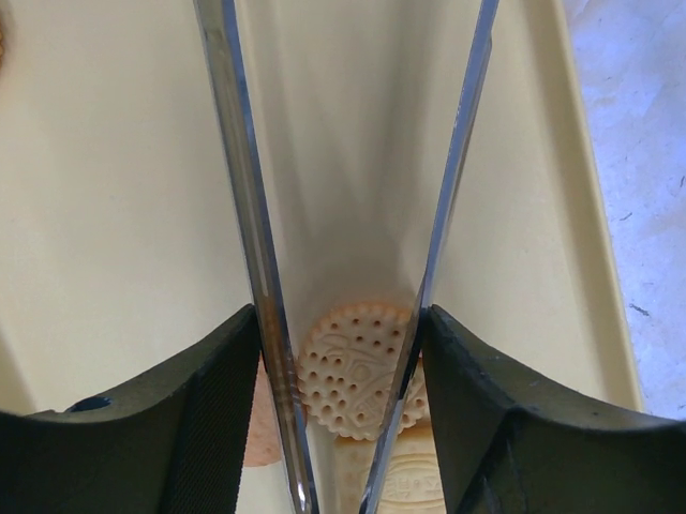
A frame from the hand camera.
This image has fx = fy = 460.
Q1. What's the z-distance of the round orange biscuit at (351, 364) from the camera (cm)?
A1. 15.4

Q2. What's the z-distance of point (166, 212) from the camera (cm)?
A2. 16.0

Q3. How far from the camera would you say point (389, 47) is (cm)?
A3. 14.4

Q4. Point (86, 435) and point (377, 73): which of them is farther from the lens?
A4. point (377, 73)

